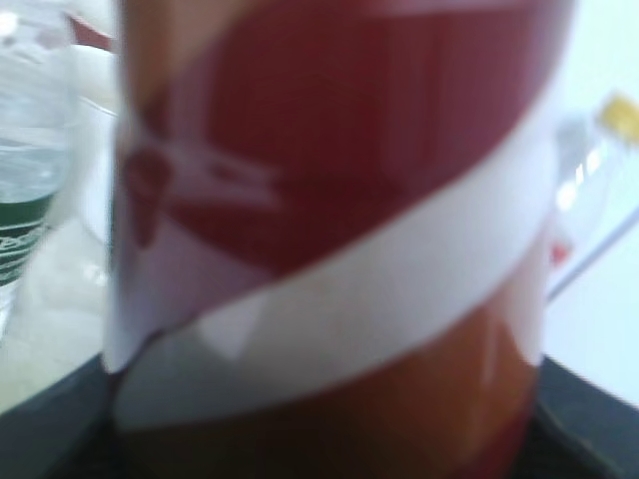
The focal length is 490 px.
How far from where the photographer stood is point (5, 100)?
0.588 feet

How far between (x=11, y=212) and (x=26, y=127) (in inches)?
1.31

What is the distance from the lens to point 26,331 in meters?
0.14

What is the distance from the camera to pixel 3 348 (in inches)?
6.03

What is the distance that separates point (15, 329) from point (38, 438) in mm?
98

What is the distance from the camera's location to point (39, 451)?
0.06 meters

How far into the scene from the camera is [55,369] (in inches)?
5.58

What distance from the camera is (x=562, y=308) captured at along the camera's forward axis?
1.118 ft

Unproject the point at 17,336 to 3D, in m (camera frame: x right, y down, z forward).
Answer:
(-0.090, 0.034, 0.146)

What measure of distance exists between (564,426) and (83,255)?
0.408 feet

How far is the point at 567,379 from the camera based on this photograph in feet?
0.26

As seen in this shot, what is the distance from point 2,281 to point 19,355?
8.7 cm

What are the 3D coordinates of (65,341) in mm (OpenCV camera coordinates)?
(-72, 34, 139)

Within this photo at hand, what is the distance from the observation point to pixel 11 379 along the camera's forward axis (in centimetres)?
15.0

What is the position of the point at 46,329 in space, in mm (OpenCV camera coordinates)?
(-78, 31, 139)

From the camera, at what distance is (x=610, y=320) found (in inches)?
12.91

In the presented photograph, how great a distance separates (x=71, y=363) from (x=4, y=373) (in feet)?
0.09
